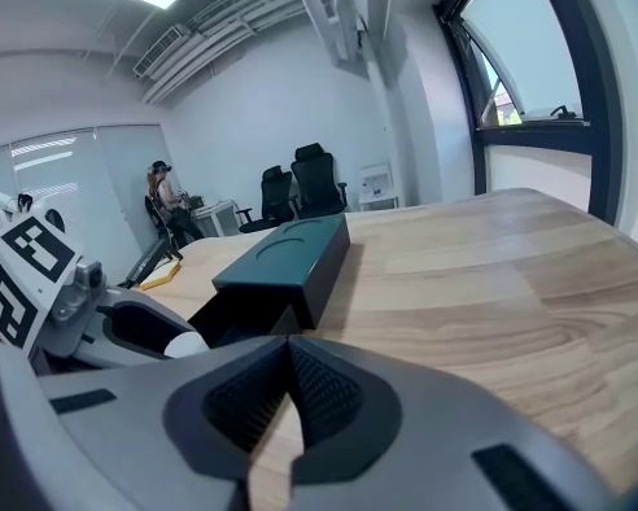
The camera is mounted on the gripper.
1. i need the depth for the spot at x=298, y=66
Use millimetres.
1778
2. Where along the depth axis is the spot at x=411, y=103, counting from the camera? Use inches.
51.5
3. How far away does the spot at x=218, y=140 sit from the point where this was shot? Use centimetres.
232.4
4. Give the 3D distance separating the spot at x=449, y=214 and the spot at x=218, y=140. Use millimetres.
3009
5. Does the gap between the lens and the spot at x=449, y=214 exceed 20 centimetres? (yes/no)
Yes.
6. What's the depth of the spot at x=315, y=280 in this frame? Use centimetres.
23.6
